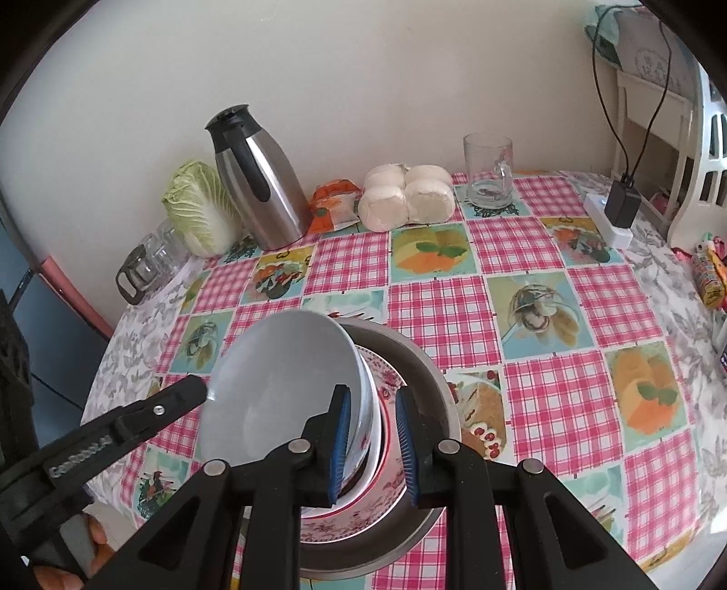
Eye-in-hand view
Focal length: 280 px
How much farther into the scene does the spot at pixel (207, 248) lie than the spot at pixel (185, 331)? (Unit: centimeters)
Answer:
6.9 cm
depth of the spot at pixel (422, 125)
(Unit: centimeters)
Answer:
45.5 cm
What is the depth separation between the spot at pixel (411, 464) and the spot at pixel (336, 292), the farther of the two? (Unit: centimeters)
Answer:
30.3 cm
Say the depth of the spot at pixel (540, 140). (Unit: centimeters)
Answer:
42.6 cm
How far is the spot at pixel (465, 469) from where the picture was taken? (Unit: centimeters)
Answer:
6.5 cm
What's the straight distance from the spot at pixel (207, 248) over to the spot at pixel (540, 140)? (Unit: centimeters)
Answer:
74.8 cm
